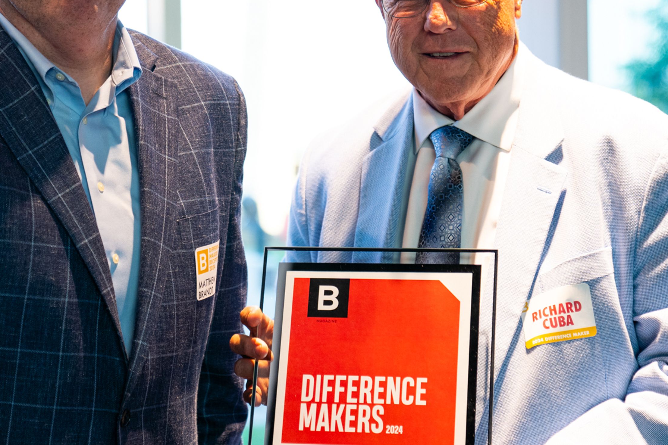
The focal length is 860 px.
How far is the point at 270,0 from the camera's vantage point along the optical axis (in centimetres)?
338

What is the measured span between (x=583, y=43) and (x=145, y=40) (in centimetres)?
197

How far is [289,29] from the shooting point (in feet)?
11.2

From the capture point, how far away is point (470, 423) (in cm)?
155

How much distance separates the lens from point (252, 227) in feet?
11.3

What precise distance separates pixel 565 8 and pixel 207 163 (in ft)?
6.45

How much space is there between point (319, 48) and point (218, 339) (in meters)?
1.81

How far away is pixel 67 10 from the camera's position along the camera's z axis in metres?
1.57

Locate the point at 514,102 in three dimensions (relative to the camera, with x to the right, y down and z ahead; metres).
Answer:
(0.40, -0.27, 1.89)

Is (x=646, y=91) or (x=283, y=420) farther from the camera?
(x=646, y=91)

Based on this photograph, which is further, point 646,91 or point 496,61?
point 646,91

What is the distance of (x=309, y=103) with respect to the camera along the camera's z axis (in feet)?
11.3

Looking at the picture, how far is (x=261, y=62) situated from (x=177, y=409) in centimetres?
196

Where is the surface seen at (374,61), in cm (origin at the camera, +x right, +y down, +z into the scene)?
(16, -66, 350)

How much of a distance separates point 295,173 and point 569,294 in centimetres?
190

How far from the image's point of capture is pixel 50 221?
60.7 inches

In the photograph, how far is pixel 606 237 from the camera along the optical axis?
1747 millimetres

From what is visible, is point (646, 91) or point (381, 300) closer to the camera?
point (381, 300)

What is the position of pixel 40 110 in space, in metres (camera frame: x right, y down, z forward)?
(-0.55, -0.21, 1.58)

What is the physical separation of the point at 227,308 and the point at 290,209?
344mm

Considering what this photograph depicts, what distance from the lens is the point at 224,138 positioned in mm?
1903
